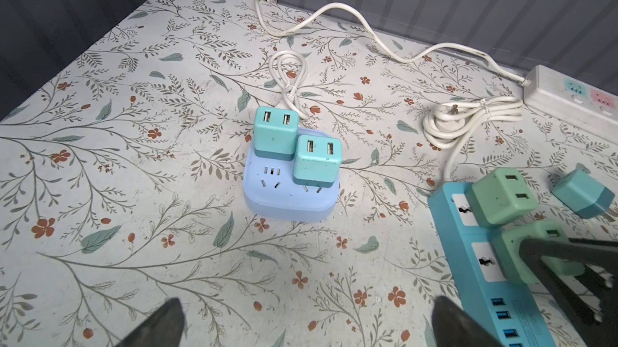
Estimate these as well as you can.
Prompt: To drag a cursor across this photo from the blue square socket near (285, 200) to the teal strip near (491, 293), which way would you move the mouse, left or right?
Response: right

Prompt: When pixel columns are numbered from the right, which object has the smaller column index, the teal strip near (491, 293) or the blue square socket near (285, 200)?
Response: the teal strip

